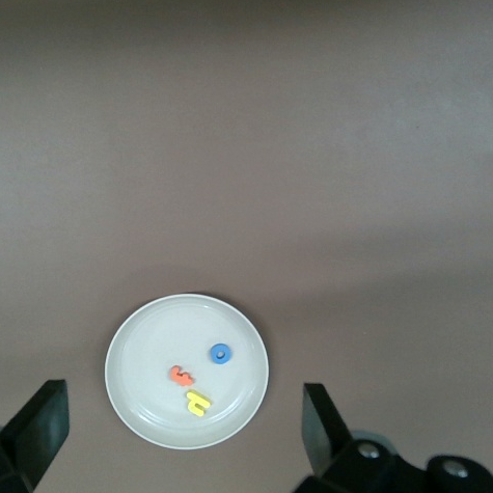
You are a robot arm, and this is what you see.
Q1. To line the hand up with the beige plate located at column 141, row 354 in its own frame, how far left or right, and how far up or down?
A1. left: 78mm; down: 115mm

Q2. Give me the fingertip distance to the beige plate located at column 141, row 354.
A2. approximately 355mm

